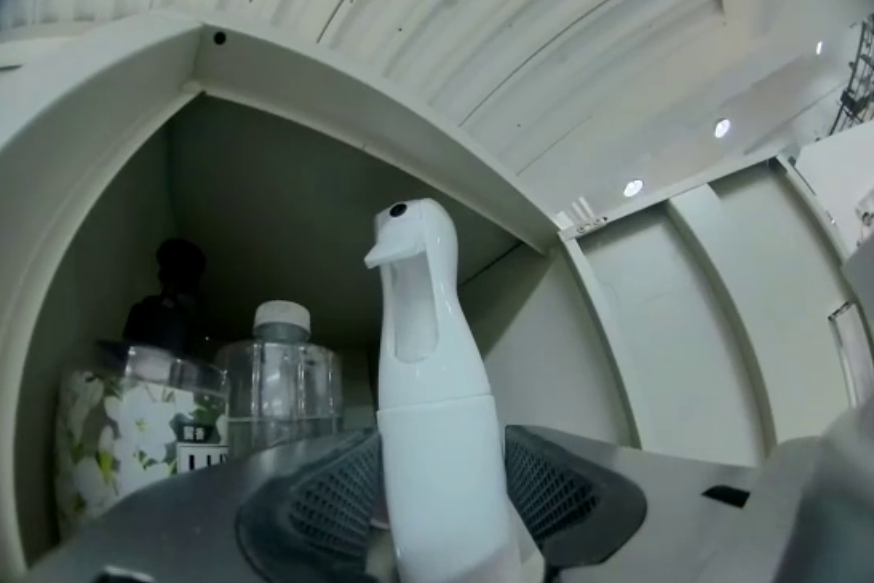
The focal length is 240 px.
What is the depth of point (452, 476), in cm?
7.9
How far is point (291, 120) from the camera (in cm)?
7.3
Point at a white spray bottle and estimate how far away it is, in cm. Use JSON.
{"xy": [454, 539], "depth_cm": 7.0}
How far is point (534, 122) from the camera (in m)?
1.02
